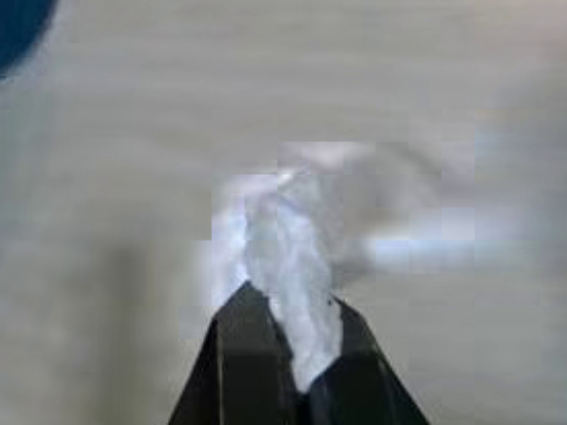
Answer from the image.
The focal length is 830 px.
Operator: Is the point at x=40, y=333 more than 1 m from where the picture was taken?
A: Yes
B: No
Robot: B: No
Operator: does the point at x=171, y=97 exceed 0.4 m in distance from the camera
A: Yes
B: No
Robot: A: Yes
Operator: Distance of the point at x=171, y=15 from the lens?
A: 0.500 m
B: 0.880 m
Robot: B: 0.880 m
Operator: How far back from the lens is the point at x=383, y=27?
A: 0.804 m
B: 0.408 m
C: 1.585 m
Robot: A: 0.804 m
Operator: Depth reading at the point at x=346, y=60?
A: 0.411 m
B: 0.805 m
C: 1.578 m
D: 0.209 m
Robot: B: 0.805 m
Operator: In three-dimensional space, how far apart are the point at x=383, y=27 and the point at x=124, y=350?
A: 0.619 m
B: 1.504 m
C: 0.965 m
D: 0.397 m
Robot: D: 0.397 m
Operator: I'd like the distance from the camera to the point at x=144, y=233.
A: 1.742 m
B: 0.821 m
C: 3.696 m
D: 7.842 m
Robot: B: 0.821 m
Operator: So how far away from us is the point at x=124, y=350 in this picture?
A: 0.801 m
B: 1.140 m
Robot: A: 0.801 m
